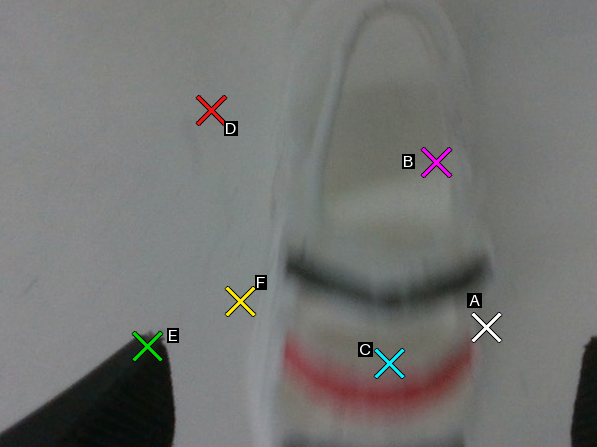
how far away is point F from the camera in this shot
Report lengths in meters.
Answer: 0.172 metres
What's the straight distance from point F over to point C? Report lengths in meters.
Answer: 0.042 metres
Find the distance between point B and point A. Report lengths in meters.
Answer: 0.047 metres
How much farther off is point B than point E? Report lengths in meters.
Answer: 0.055 metres
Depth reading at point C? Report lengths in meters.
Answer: 0.156 metres
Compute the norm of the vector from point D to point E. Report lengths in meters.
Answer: 0.076 metres
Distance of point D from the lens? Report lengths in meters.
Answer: 0.169 metres
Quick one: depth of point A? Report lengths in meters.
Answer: 0.175 metres
